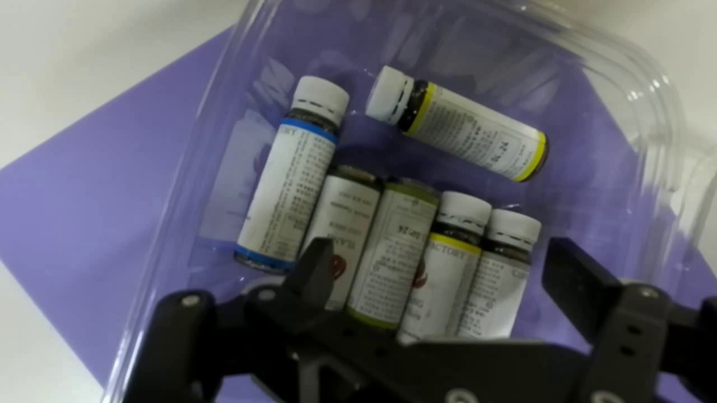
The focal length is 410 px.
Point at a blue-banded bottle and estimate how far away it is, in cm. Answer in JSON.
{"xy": [286, 184], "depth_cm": 15.6}
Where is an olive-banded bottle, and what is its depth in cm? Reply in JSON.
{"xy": [395, 257], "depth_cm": 15.9}
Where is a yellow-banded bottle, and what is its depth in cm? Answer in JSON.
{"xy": [471, 129], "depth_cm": 17.1}
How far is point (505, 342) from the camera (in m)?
0.093
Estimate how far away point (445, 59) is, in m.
0.190
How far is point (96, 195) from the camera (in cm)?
16.8
